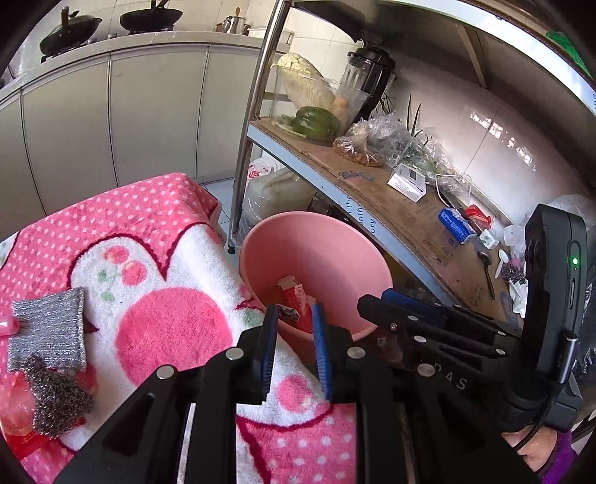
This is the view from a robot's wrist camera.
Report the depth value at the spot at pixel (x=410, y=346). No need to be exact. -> Approx. 0.10 m
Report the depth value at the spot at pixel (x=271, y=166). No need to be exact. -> Approx. 0.94 m
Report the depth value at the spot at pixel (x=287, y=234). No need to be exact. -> Approx. 0.39 m
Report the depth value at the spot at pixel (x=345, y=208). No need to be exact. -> Approx. 0.39 m
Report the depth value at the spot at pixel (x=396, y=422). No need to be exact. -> Approx. 0.05 m
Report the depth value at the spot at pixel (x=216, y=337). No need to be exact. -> Approx. 0.18 m
